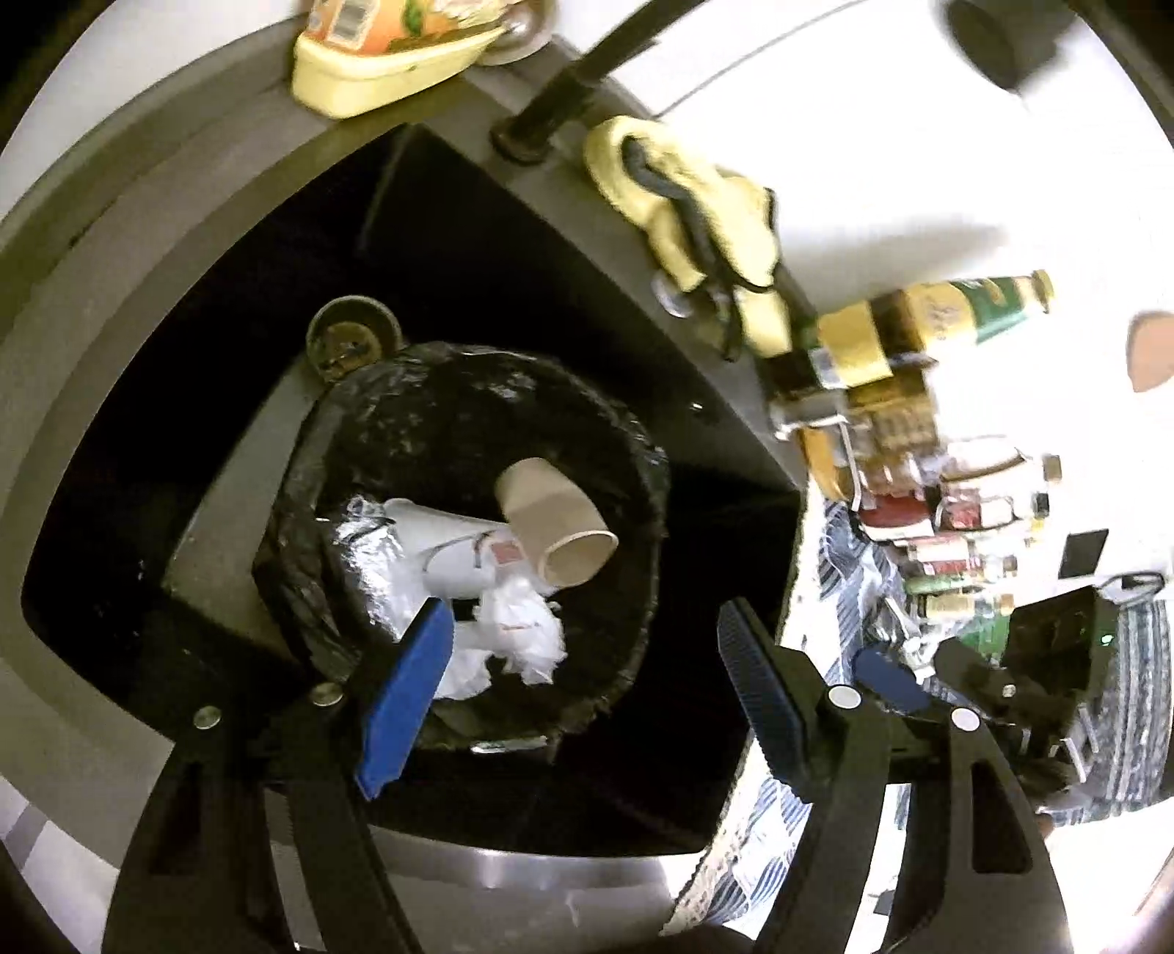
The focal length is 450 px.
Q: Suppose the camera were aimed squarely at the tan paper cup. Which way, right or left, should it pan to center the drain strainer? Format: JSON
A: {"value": "left"}
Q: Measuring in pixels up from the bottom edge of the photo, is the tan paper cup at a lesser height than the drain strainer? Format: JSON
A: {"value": "yes"}
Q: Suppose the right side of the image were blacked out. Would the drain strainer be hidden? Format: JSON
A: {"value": "no"}
